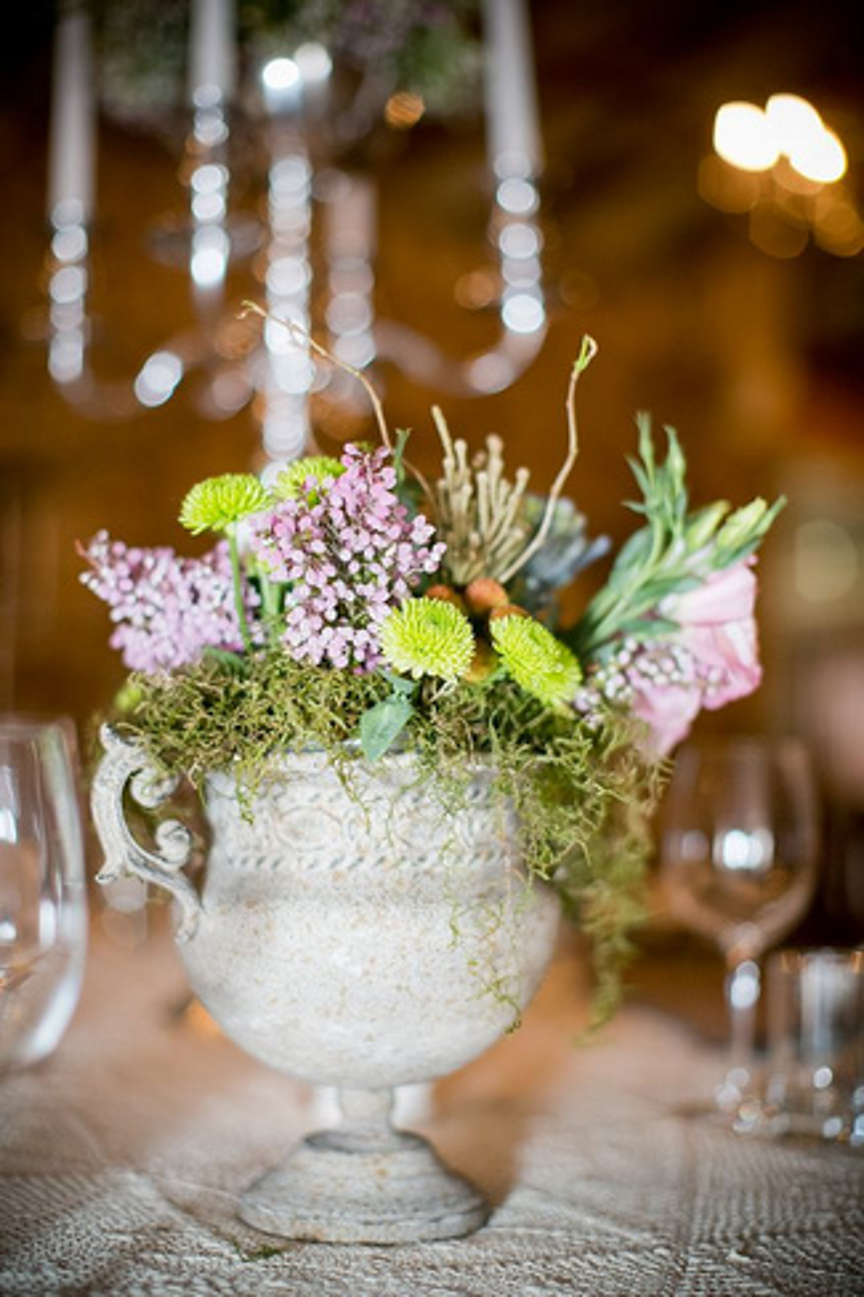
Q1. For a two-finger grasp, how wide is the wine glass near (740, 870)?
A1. 80 millimeters

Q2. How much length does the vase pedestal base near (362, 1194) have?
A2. 102 millimeters

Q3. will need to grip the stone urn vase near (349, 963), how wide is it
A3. 207 millimeters

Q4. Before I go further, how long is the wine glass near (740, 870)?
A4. 201 millimeters

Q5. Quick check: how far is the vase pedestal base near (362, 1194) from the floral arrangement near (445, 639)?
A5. 248 millimeters

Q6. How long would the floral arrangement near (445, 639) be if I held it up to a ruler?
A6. 283 millimeters

